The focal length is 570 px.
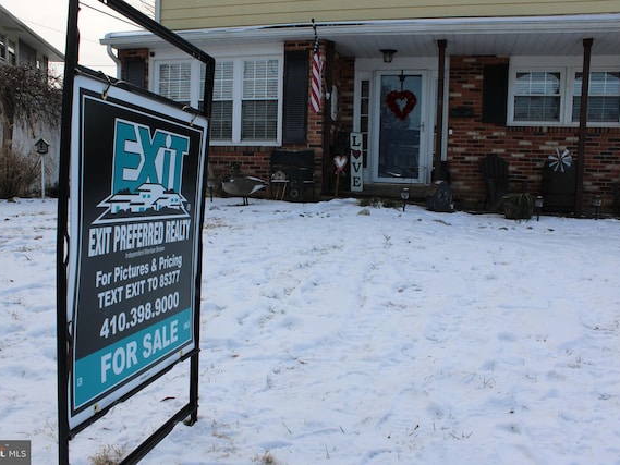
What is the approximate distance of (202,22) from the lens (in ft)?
35.5

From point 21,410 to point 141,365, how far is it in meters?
0.83

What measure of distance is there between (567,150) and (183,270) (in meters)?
8.79

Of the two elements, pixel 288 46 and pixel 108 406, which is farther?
pixel 288 46

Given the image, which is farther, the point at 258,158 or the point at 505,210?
the point at 258,158

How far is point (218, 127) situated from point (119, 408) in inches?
334

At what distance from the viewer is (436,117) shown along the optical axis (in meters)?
10.1

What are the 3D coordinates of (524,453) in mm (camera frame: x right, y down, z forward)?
(846, 872, 2269)

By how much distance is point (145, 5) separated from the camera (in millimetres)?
21389

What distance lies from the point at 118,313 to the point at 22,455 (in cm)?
75

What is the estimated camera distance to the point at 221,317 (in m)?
3.70

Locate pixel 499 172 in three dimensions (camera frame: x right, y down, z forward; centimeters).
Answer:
(326, -103, 991)

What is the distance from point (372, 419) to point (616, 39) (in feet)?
28.2

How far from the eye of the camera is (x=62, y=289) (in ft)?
5.15

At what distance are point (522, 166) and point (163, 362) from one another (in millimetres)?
9087

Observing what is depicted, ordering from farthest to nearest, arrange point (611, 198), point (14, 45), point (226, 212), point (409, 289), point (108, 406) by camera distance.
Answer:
point (14, 45) > point (611, 198) > point (226, 212) > point (409, 289) > point (108, 406)

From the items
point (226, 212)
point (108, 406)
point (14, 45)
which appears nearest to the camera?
point (108, 406)

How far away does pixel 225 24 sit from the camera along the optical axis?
10648 millimetres

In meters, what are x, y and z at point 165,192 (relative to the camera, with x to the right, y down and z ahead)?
(-0.53, -0.15, 2.09)

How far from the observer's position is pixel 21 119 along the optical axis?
12217mm

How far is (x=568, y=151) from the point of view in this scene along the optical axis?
376 inches

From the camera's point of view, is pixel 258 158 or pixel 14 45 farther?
pixel 14 45

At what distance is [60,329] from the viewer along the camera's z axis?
1588 millimetres
